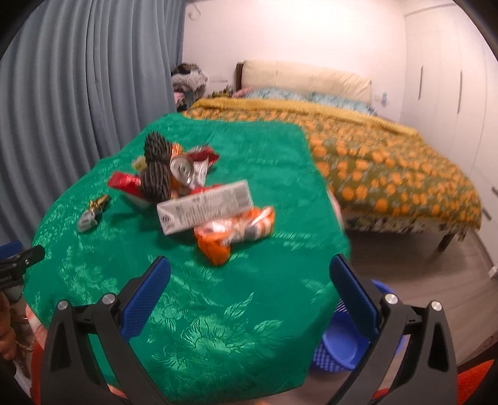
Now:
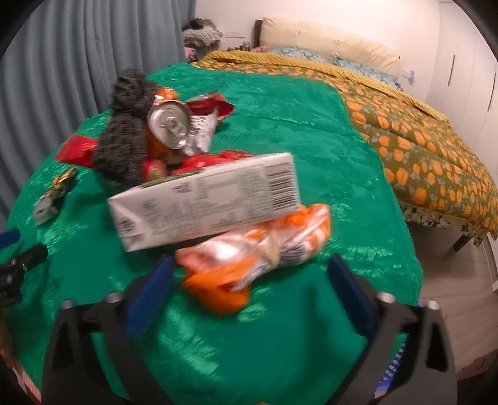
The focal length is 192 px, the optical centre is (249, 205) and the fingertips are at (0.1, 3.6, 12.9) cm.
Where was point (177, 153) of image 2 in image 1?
[185, 187]
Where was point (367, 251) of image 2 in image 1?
[304, 234]
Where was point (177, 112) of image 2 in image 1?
[185, 161]
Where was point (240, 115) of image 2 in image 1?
[224, 160]
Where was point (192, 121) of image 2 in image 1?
[193, 166]
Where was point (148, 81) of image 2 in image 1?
[165, 140]
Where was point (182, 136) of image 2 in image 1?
[188, 176]
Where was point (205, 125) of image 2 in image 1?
[201, 169]
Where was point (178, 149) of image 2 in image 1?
[187, 184]
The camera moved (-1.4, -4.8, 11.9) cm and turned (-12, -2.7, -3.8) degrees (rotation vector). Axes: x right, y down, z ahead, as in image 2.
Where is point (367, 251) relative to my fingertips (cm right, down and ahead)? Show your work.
In image 1: (304, 234)
Lens distortion: too large to triangulate
Depth: about 13.8 cm
Right of the camera: about 10.1 cm
Down from the camera: about 3.9 cm
Offset = (right, down, depth) - fingertips = (10.1, 3.9, 13.8) - (0.1, 3.6, 12.9) = (10.0, 0.3, 0.9) cm
Between the fingers? no
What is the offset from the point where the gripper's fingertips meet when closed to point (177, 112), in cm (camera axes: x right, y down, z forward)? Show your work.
In image 1: (185, 161)
Lens distortion: too large to triangulate
Depth: about 16.9 cm
Right of the camera: about -7.3 cm
Down from the camera: about -9.6 cm
Offset = (right, down, depth) - fingertips = (-7.3, -9.6, 16.9) - (0.1, 3.6, 12.9) = (-7.4, -13.2, 4.0) cm
Between the fingers? no
